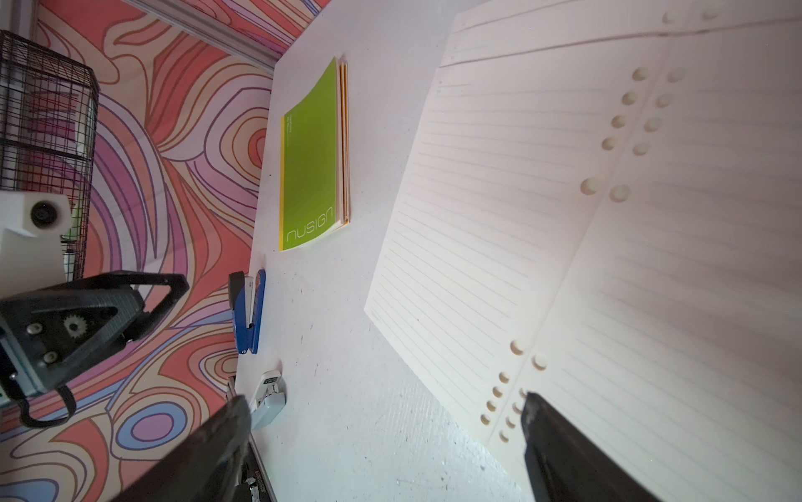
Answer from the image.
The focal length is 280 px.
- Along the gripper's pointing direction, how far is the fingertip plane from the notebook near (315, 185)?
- 0.297 metres
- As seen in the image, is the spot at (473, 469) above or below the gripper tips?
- below
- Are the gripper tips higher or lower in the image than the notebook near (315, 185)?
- lower
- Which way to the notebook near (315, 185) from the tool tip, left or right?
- left
